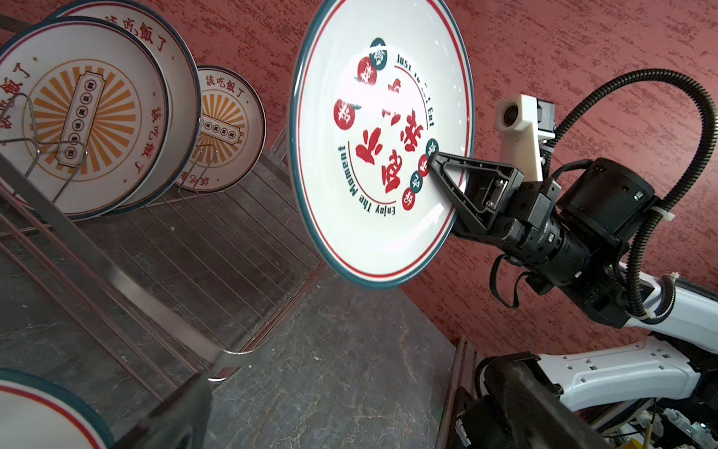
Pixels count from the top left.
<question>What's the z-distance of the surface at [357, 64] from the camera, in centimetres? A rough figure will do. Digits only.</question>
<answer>18</answer>
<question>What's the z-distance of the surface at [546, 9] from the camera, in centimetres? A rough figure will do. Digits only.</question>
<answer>65</answer>
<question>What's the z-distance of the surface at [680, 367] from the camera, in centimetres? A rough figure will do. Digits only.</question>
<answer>39</answer>
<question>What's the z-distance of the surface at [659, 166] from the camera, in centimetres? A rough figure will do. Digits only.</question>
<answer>59</answer>
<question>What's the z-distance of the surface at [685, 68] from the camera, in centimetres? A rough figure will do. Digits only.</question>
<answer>57</answer>
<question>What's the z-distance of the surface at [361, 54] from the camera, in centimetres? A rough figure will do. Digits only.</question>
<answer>18</answer>
